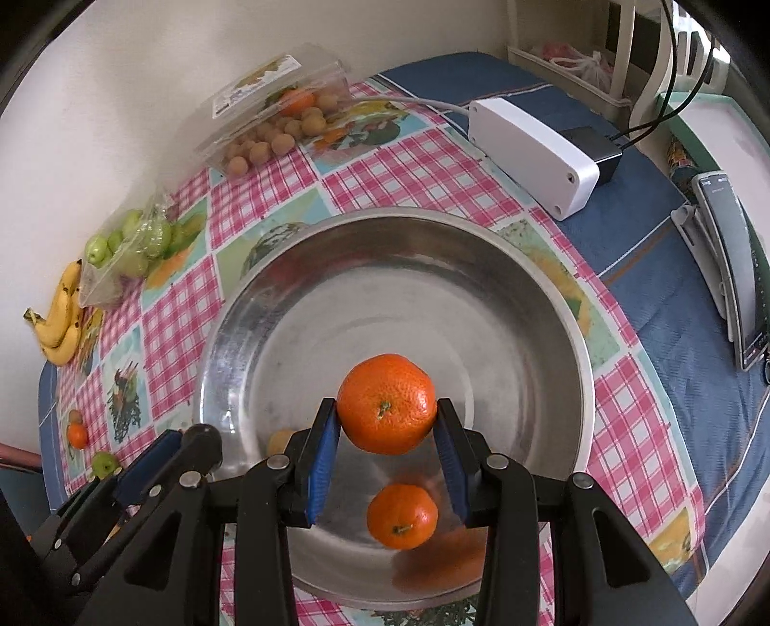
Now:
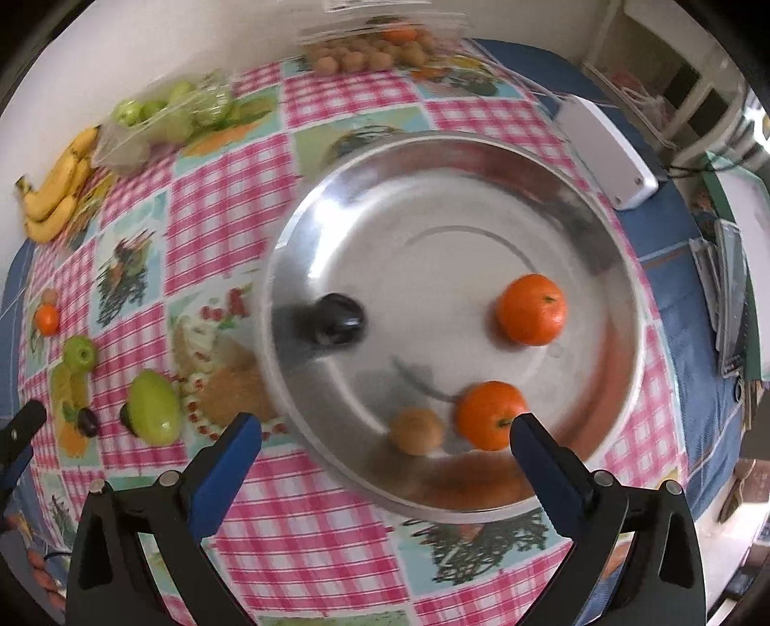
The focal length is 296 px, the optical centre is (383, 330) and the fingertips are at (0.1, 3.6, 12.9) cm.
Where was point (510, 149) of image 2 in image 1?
[390, 215]
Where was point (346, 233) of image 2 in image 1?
[260, 356]
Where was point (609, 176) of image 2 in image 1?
[540, 182]
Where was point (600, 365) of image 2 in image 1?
[545, 433]
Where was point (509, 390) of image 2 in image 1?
[407, 491]
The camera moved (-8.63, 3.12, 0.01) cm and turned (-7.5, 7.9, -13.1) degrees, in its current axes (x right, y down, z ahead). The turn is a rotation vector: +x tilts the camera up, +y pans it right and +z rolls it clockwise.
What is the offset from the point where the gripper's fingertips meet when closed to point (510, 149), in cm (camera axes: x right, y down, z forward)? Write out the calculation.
Same point in image 1: (390, 215)
Lens distortion: too large to triangulate
Depth ≈ 16.0 cm
Right of the camera ≈ 8.6 cm
Down from the camera ≈ -12.3 cm
Offset = (right, down, depth) − fingertips = (8.6, -12.3, 16.0) − (0.1, 3.6, 12.9) = (8.5, -15.9, 3.1) cm
Between the fingers? no
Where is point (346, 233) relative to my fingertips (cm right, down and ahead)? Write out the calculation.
Same point in image 1: (260, 356)
Lens distortion: small
Without the rotation = (260, 356) rotated by (7.5, -7.9, 13.1) degrees = (210, 282)
Parallax in x = 210 − 346 = -136 px
Pixels from centre = 210 − 383 = -173 px
Depth = (focal length × move right − pixels from centre × move ahead) / parallax = (296 × (-8.63) − (-173) × 0.01) / (-136) = (-2554.48 − (-1.73)) / (-136) = -2552.75 / (-136) = 18.8 cm
Right of the camera ≈ -2.5 cm
Down from the camera ≈ -6.4 cm
Offset = (right, down, depth) − fingertips = (-2.5, -6.4, 18.8) − (0.1, 3.6, 12.9) = (-2.6, -10.0, 5.9) cm
Between the fingers? no
